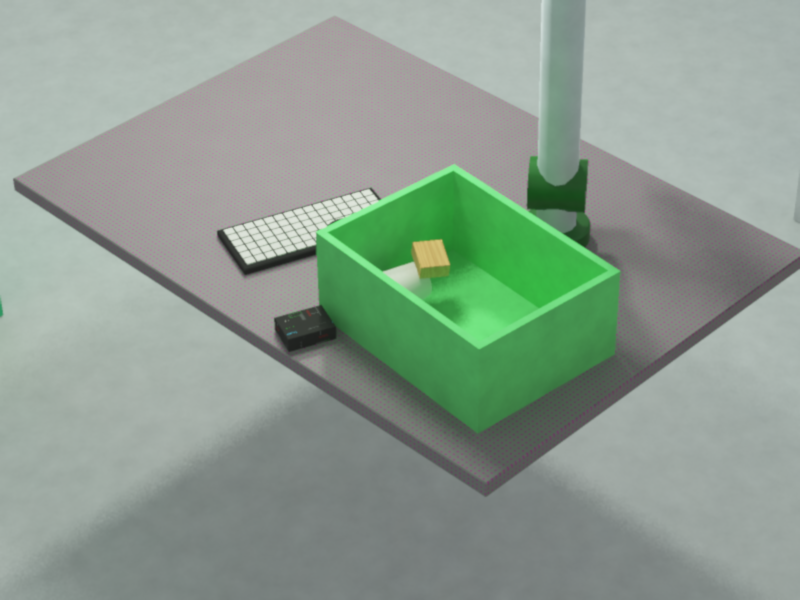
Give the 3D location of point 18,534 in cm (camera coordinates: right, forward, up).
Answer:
(-75.3, 410.1, -46.3)

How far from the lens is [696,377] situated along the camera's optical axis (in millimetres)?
4457

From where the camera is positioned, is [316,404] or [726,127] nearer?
[316,404]

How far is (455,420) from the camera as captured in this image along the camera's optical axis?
3272mm

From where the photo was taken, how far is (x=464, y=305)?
3499 mm

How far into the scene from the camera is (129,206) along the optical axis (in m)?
3.75

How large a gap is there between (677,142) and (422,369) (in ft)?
6.73

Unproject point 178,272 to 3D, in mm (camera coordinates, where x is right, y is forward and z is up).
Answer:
(-382, 3586, 47)

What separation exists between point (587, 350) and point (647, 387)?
112.2 centimetres

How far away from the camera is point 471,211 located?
138.99 inches

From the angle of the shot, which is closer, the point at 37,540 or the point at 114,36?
the point at 37,540

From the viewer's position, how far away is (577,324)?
3285mm

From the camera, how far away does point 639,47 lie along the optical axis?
5.54m

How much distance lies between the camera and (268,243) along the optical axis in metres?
3.63

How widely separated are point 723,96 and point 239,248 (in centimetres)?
210.2

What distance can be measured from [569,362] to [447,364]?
21.6cm
